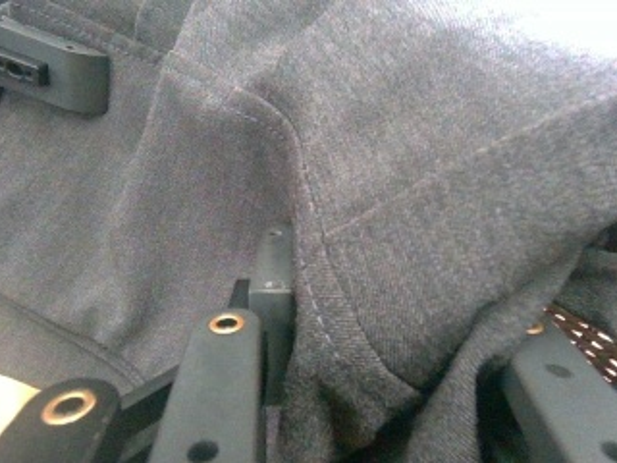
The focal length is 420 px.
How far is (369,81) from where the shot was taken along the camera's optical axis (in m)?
0.08

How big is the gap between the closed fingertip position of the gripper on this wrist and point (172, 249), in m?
0.06

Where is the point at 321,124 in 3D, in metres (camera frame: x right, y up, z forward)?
(0.003, 0.021, 0.083)

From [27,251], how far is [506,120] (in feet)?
0.61

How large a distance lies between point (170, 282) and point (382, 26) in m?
0.10

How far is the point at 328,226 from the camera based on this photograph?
74 millimetres

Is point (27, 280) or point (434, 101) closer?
point (434, 101)

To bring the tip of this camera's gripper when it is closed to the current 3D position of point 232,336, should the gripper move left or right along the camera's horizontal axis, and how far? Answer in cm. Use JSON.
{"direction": "left", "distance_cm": 2.2}

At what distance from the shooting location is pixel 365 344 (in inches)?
2.59

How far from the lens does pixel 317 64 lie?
8.9 centimetres

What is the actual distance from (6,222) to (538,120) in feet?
0.66

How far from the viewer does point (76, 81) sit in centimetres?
15.9

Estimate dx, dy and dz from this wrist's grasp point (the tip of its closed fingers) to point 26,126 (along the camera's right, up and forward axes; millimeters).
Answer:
(-133, 52, 70)

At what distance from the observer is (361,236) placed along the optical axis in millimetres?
70

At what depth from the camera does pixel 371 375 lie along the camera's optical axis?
6.5 centimetres

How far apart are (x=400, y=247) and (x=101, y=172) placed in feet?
0.48

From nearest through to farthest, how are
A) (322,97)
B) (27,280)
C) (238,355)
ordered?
(238,355)
(322,97)
(27,280)

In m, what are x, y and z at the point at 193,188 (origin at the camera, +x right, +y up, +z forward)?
(-0.037, 0.014, 0.134)

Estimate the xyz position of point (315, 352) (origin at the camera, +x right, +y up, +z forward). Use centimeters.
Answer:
(0.1, -2.0, 6.9)

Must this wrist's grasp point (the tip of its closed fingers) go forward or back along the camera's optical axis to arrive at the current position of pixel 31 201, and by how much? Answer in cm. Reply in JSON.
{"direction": "forward", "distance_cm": 6.6}

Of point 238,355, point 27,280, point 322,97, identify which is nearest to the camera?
point 238,355

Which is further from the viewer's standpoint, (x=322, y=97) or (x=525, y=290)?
(x=322, y=97)

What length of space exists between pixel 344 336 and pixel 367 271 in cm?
1.1

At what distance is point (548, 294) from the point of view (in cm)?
6.2

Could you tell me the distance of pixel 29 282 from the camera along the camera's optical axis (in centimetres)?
17.3

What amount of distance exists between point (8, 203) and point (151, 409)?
161 millimetres
